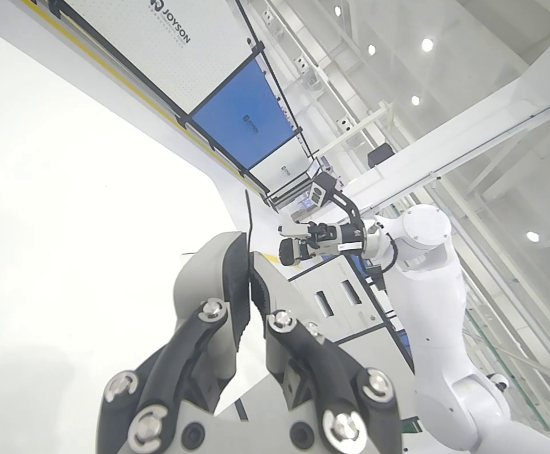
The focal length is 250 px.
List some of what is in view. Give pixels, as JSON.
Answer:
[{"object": "zip tie", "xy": [250, 223]}]

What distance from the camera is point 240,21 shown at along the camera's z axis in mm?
1918

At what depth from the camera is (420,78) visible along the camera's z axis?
3.92 m

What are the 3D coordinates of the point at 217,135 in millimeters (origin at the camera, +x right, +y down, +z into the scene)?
(-581, -876, 2474)

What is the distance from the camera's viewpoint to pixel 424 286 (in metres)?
0.43

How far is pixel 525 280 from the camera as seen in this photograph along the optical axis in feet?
13.22

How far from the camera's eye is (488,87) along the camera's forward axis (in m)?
3.29

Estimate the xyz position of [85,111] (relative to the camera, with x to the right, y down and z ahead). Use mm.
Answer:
(-310, -185, 387)

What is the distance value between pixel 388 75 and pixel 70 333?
16.781ft

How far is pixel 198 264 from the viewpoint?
10.2 cm

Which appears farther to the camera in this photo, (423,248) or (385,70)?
(385,70)

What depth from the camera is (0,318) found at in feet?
0.57

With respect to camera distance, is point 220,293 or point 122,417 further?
point 220,293

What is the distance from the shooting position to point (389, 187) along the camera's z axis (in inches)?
131.42

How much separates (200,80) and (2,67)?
6.215 feet

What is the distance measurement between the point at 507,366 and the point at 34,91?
620.3cm

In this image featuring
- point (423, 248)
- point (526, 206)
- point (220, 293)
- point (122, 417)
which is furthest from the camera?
point (526, 206)

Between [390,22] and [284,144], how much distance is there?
2428mm
